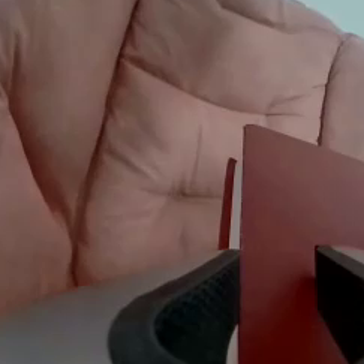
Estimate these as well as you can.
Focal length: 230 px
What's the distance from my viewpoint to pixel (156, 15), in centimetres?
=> Approx. 26.1 centimetres.
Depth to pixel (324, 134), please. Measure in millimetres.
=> Approx. 326 millimetres.
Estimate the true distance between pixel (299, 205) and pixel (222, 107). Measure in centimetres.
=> Approx. 24.2 centimetres.
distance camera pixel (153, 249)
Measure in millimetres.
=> Approx. 288 millimetres.
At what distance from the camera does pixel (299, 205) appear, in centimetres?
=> Approx. 12.5 centimetres.
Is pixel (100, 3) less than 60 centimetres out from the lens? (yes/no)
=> Yes.
